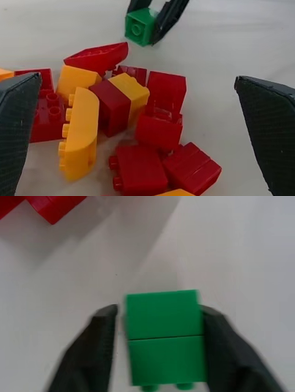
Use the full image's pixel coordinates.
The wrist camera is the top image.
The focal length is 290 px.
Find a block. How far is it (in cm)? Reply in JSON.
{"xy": [141, 25], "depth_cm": 32.2}
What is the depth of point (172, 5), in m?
0.310
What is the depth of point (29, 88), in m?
0.091
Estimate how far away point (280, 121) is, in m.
0.076
